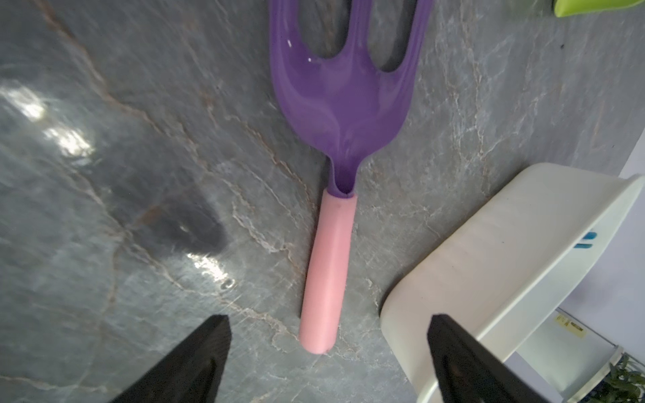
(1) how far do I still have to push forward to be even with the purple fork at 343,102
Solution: 44 mm
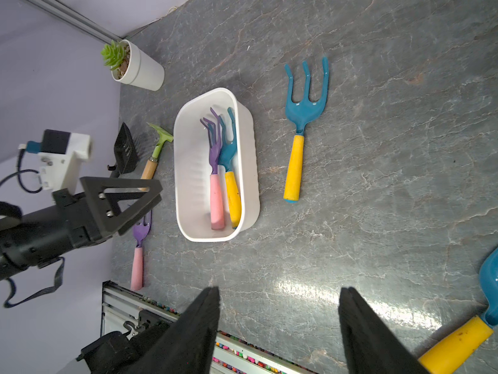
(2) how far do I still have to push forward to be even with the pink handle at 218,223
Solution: 260 mm
